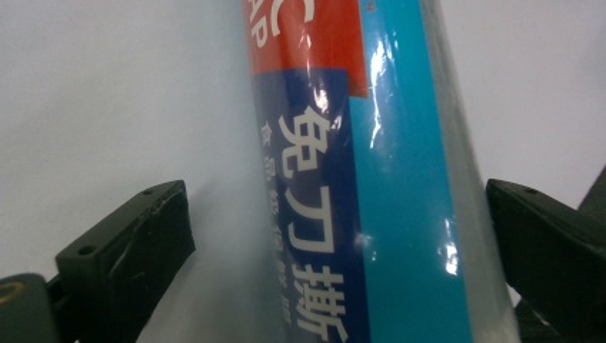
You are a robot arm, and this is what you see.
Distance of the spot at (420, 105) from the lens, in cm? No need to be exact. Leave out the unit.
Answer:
7
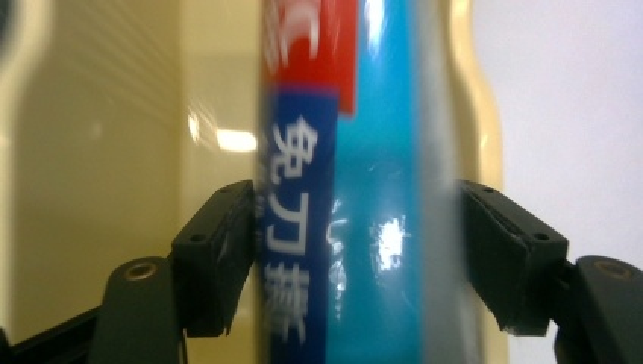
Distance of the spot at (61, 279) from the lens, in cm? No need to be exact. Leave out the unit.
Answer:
13
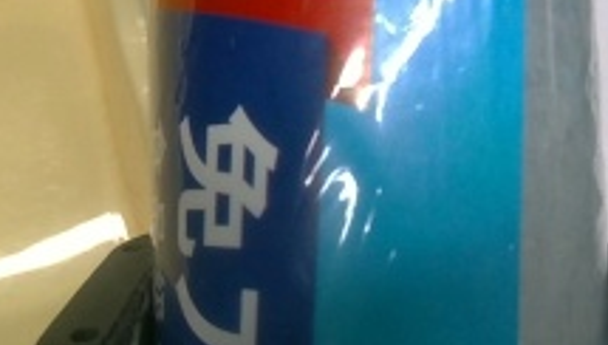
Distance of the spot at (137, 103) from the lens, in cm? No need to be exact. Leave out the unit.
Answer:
30
